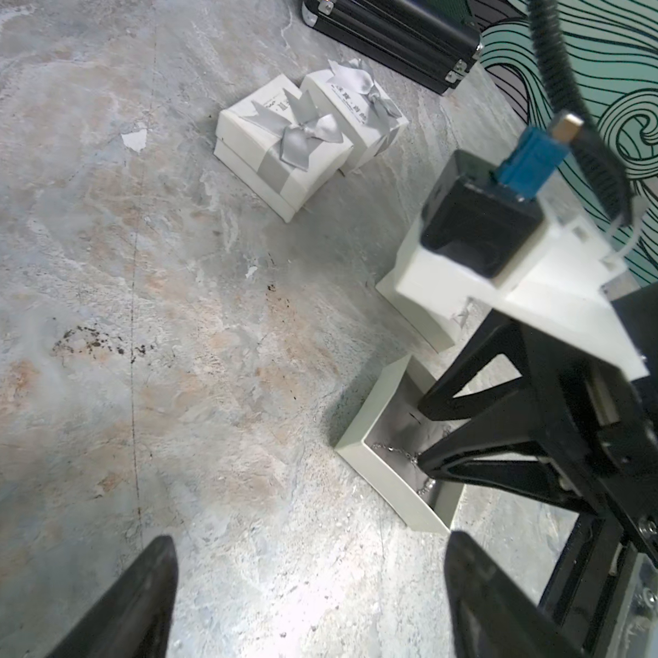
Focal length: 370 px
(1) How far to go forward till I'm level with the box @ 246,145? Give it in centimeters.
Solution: 21.5 cm
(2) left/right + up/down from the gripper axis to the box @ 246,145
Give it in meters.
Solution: 0.043 m left, then 0.083 m up
